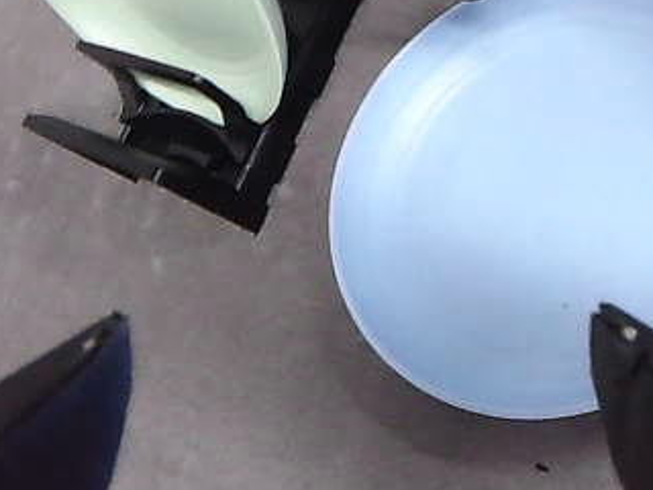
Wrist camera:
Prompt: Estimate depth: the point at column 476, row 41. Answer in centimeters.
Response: 42.6 cm

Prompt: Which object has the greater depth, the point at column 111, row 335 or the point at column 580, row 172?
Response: The point at column 580, row 172

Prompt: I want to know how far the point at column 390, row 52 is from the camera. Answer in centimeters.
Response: 47.4 cm

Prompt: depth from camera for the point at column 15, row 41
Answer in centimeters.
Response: 65.7 cm

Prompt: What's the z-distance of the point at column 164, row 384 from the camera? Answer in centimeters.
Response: 49.0 cm

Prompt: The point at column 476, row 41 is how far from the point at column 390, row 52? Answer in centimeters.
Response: 6.1 cm

